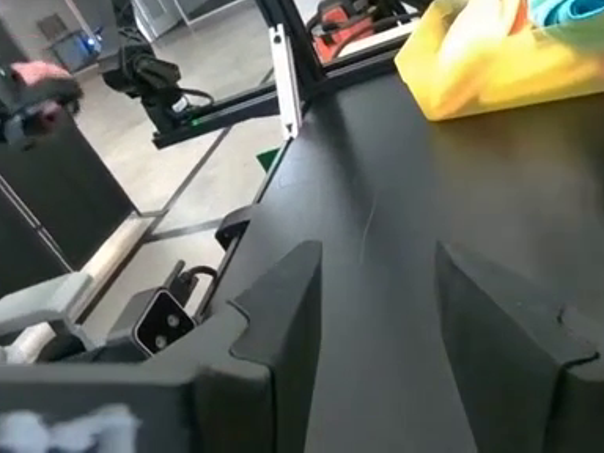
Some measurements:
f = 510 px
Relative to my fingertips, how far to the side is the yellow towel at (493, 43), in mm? right 122
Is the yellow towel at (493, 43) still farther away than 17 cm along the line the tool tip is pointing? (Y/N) Y
